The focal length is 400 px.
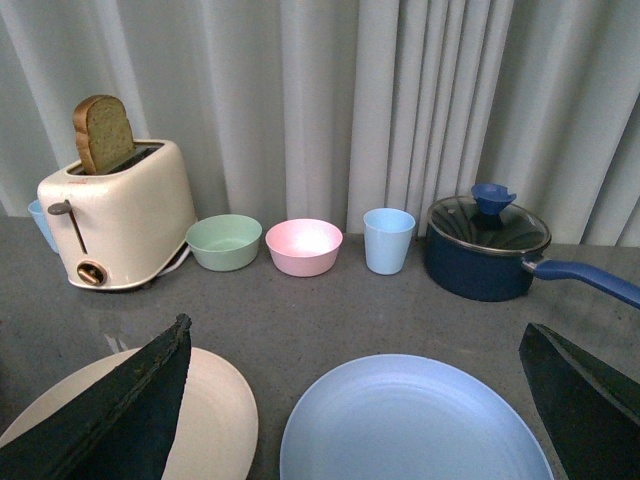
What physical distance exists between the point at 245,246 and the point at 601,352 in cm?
47.6

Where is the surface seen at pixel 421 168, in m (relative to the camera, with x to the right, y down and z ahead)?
(0.159, -0.120, 0.624)

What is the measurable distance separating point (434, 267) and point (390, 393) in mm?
230

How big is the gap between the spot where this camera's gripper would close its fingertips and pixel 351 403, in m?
0.325

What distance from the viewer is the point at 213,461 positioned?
1.118ft

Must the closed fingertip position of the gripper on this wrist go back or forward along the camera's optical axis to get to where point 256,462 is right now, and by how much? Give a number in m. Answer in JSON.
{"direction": "forward", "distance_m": 0.251}

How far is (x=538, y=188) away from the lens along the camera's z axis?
2.151 ft

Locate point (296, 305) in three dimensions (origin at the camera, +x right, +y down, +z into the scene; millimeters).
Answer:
(-32, 81, 536)

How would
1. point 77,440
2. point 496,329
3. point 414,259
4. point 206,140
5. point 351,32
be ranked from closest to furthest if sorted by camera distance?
point 77,440
point 496,329
point 351,32
point 414,259
point 206,140

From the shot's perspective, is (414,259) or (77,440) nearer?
(77,440)

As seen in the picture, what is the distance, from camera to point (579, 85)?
1.882ft

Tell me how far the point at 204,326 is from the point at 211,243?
0.619 feet

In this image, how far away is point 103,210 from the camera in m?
0.481

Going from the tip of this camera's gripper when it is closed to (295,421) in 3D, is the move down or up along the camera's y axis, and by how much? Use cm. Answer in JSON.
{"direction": "down", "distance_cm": 13.7}

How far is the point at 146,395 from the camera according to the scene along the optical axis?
7.7 centimetres

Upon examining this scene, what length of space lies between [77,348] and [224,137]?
14.20 inches

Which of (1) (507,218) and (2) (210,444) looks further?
(1) (507,218)

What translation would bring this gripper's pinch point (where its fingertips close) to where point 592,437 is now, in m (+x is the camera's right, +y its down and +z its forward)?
(0.046, 0.015, -0.023)

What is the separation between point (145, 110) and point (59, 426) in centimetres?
65.1

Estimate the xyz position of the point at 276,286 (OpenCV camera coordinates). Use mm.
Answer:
(-63, 59, 570)

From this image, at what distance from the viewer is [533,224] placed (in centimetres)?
55.6

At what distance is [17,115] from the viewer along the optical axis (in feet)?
2.190

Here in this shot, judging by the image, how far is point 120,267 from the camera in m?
0.520

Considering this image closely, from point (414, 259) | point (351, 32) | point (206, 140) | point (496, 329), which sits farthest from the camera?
point (206, 140)

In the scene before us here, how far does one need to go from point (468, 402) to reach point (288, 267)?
11.73 inches

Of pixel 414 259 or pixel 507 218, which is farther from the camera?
pixel 414 259

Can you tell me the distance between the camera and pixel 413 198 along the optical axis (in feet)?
2.153
